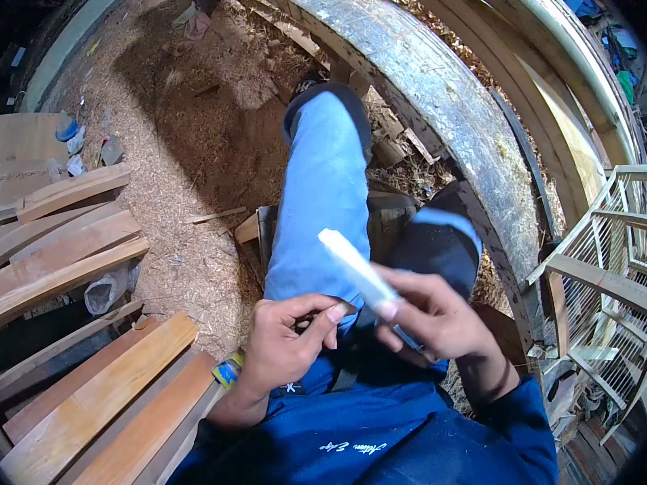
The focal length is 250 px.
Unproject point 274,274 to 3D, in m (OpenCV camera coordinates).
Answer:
(-0.069, 0.046, 0.350)

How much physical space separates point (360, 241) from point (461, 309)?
7.42 inches

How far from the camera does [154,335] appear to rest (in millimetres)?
675

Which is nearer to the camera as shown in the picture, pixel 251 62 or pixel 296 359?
pixel 296 359

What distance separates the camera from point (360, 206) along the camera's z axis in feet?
1.13

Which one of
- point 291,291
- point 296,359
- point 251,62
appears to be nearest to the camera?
point 296,359

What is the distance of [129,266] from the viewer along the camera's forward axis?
0.80 metres

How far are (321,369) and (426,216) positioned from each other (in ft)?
1.23

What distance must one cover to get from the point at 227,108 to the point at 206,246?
53.4 cm

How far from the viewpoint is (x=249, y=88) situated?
0.81 m

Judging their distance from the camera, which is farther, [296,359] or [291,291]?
[291,291]

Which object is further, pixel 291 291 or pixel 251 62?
pixel 251 62

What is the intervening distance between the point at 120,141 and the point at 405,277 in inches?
53.60

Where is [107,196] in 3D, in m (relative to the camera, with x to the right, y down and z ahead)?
(-1.021, -0.228, 0.833)

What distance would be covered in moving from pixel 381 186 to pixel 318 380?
0.62m

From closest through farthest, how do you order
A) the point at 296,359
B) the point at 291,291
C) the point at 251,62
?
the point at 296,359
the point at 291,291
the point at 251,62

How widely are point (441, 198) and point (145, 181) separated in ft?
3.54

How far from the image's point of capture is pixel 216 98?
0.82m

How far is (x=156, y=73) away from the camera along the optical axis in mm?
834

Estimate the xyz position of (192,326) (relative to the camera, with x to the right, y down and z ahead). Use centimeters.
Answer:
(-51.4, 33.1, 84.0)

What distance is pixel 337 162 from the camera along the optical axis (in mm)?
316

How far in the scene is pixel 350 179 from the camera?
0.33 metres

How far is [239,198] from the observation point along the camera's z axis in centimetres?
85.5
